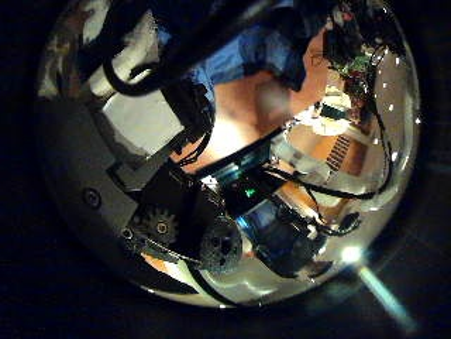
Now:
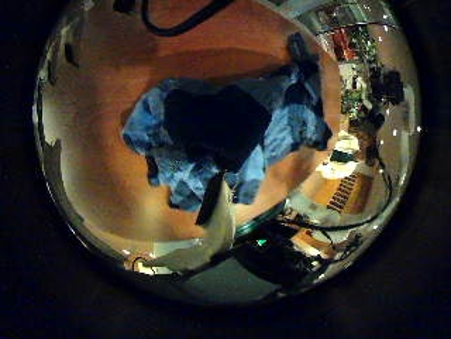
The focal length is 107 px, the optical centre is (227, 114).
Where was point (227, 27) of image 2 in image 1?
out of view
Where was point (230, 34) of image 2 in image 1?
out of view
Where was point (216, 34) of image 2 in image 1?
out of view
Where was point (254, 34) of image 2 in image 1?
out of view
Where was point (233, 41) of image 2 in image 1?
out of view
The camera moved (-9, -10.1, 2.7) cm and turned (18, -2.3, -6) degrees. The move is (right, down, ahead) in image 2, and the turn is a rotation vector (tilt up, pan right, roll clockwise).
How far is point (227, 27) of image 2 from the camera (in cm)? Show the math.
In image 1: out of view, so can't triangulate
Estimated depth ≈ 15.4 cm
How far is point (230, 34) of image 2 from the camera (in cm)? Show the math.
In image 1: out of view, so can't triangulate
Estimated depth ≈ 15.8 cm
